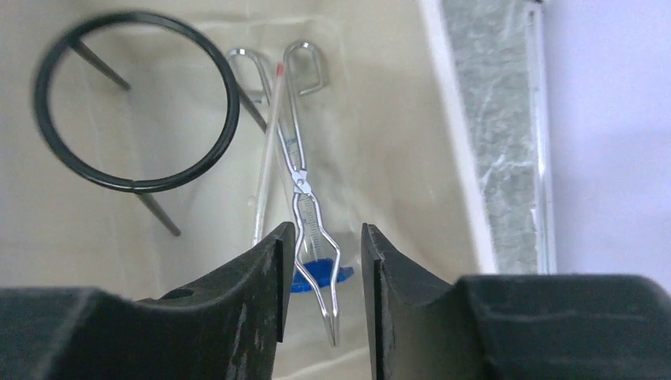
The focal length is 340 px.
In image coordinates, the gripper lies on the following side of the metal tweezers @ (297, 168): right.
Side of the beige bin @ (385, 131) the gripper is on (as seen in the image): left
